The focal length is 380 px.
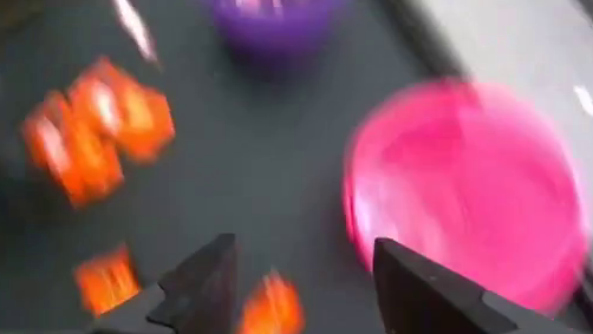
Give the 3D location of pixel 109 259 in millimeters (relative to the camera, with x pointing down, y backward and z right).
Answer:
(85, -336, -173)

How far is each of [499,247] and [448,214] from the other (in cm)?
4.1

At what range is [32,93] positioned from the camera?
37.4cm

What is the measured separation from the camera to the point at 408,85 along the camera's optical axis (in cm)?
39.2

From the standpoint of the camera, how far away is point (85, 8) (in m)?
0.401

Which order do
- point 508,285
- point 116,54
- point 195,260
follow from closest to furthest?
1. point 195,260
2. point 508,285
3. point 116,54

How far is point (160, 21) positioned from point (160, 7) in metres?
0.017

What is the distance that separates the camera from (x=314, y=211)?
0.356 metres

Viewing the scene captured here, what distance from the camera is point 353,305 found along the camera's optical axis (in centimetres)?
33.5

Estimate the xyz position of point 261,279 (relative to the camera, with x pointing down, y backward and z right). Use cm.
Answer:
(10.1, -33.8, -3.2)

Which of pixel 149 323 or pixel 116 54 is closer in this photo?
pixel 149 323

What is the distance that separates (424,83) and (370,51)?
0.208 ft

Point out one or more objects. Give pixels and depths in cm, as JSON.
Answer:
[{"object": "pink bucket", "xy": [466, 194], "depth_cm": 29.8}]

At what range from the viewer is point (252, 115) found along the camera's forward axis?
378 mm

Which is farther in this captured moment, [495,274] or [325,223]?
[325,223]

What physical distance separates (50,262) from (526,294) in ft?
1.262

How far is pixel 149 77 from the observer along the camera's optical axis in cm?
38.4

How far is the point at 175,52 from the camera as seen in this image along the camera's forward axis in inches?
15.42
